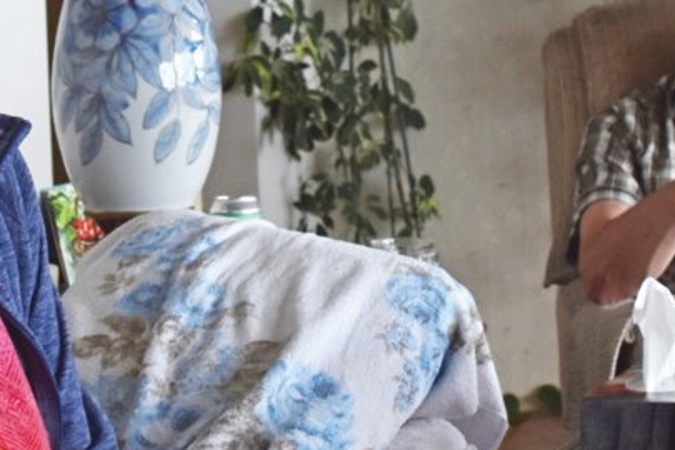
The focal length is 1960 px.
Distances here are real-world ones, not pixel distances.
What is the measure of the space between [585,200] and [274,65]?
1258 mm

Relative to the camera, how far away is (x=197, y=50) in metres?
2.47

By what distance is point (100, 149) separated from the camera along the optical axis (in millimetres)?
2444

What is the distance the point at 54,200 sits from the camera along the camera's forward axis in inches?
103

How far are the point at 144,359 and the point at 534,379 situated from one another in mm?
2640

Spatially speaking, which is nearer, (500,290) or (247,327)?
(247,327)

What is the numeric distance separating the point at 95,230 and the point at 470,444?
698 millimetres

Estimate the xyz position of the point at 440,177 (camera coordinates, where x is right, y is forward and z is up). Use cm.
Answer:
(24, 447, 11)

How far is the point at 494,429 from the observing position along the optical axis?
210cm

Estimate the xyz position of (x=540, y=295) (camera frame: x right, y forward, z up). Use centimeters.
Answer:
(47, 451, -16)

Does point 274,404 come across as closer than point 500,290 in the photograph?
Yes

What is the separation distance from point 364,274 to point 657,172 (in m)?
1.00

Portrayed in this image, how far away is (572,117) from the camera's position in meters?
3.12

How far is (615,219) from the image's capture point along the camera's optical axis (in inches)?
112

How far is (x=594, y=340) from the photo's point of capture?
106 inches

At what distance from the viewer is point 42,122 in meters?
2.94

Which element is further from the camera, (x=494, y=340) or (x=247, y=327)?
(x=494, y=340)

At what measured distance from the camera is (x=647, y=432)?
1928 mm

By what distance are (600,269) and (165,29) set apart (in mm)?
762

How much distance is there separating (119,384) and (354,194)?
241 cm

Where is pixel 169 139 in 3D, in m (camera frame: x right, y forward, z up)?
(-0.21, 2.46, 0.11)
